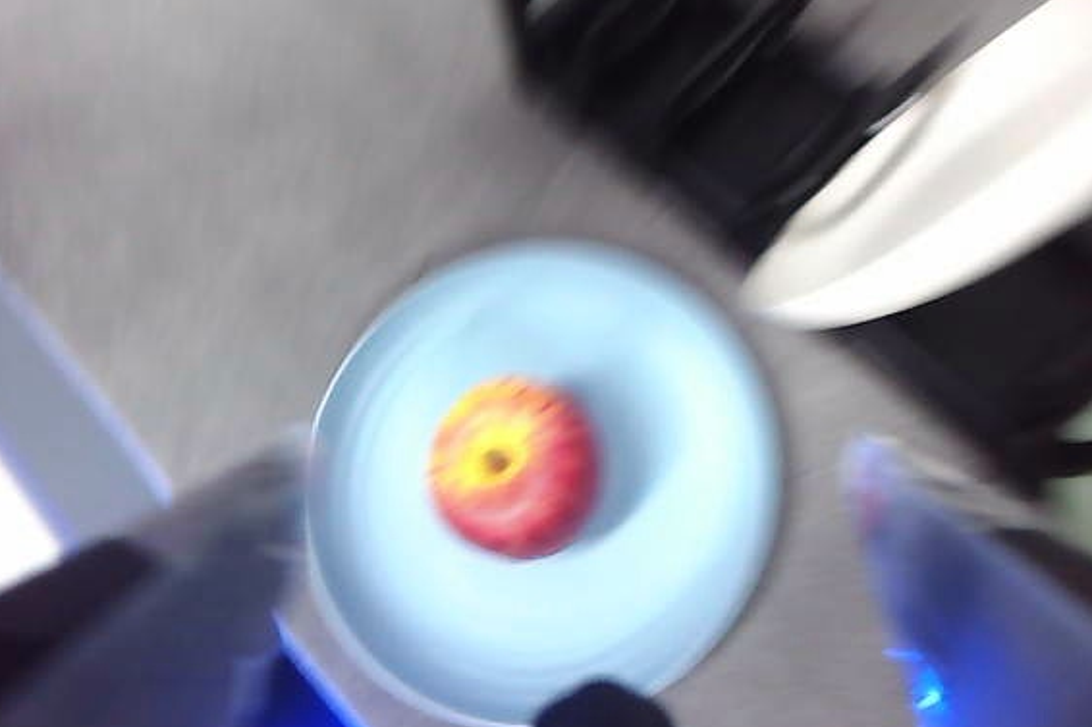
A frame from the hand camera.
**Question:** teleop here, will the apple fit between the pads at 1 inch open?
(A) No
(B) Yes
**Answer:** (A) No

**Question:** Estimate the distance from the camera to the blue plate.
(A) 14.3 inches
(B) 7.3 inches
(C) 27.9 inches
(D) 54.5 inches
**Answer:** (A) 14.3 inches

